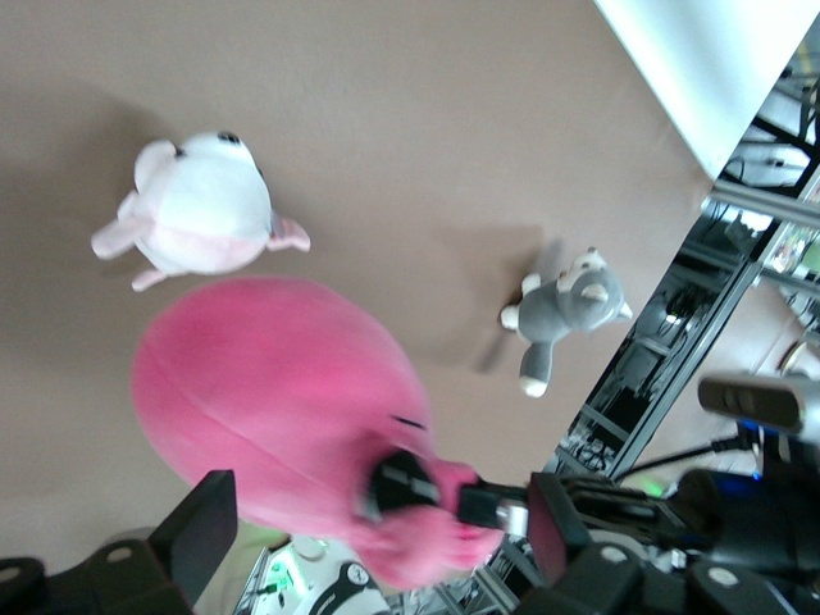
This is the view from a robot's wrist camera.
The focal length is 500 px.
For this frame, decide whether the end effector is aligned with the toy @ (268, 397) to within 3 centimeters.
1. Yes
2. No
2. No
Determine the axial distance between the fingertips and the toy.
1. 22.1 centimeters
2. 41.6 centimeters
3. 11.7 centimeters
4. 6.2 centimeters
3. 11.7 centimeters
